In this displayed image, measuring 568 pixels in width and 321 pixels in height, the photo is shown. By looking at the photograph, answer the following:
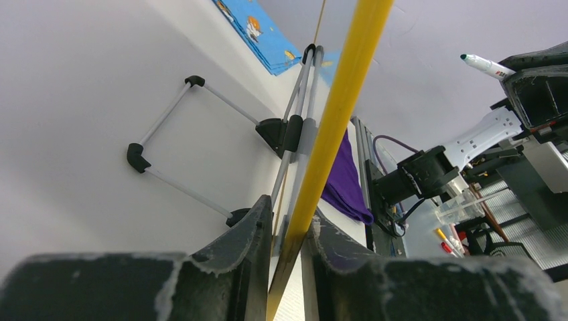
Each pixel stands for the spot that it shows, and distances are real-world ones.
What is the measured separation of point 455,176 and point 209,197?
46.6 cm

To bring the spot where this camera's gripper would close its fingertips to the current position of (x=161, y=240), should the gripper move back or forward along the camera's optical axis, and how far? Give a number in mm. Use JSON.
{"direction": "forward", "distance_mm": 64}

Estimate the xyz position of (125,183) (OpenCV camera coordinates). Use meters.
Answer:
(-0.122, 0.016, 0.215)

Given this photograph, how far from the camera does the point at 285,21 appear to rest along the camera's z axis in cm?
72.0

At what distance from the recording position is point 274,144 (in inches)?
15.06

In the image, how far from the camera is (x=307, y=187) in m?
0.089

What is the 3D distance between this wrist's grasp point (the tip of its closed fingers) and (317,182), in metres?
0.065

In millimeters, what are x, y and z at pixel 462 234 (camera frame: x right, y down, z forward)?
(2290, 961, 3783)

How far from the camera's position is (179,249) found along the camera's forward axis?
8.65 inches

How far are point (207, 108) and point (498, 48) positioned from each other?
73.7 cm

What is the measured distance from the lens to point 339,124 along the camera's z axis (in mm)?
77

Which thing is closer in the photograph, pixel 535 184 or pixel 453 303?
pixel 453 303

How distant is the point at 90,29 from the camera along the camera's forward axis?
0.877 ft

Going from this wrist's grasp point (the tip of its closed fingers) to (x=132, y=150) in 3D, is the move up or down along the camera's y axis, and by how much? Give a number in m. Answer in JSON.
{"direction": "up", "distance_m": 0.027}

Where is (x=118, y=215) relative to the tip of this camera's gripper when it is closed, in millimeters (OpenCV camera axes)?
(-116, 19, 50)

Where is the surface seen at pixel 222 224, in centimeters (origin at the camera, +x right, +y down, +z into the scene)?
(-6.1, 5.7, 26.4)

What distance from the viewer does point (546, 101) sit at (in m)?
0.259

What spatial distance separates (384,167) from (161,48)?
0.596m

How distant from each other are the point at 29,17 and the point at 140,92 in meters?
0.093

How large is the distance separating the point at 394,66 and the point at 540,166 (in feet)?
2.474

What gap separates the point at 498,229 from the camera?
3037 millimetres

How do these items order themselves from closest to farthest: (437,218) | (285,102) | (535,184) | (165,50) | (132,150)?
1. (132,150)
2. (165,50)
3. (285,102)
4. (437,218)
5. (535,184)

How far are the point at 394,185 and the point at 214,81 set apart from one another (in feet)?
1.310

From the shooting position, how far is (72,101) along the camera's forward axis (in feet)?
0.712

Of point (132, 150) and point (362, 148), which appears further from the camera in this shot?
point (362, 148)

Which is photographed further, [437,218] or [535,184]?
[535,184]

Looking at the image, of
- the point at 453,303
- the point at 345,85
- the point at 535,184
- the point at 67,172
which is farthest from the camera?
the point at 535,184
